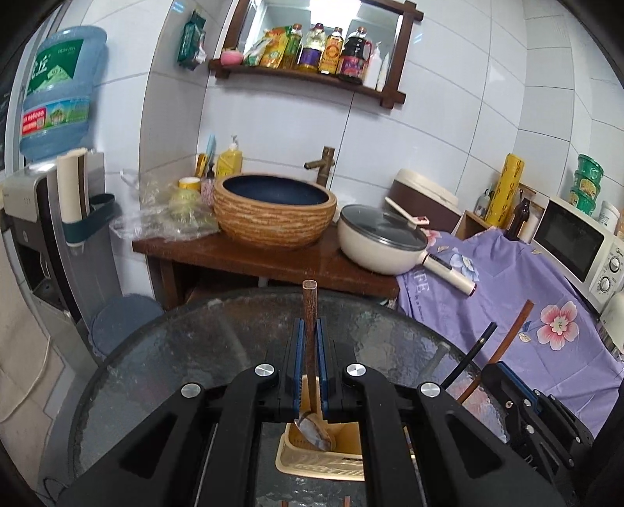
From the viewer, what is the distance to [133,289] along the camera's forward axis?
0.723 metres

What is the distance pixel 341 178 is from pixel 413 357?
2.450ft

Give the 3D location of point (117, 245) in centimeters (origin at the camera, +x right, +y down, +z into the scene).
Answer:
(-67.0, -5.8, 62.8)

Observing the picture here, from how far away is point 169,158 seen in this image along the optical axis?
653 mm

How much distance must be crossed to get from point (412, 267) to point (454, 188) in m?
0.610

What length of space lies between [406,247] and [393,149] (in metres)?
0.517

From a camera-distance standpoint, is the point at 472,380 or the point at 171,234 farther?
the point at 171,234

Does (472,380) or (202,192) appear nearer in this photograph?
(472,380)

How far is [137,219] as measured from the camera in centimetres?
54.6

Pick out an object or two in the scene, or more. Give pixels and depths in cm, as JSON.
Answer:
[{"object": "spoon", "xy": [310, 312], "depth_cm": 11.8}]

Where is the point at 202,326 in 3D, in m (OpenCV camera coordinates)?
(-0.198, 0.116, 0.394)

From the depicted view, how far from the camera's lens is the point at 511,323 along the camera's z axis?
53.1 cm

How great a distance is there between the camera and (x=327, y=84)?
0.706 meters

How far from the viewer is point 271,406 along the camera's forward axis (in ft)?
0.219

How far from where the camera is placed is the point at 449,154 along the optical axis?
2.842ft

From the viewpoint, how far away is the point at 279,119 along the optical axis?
0.809 meters

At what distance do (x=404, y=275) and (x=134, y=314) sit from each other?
0.887 meters

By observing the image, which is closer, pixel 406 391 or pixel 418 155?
pixel 406 391
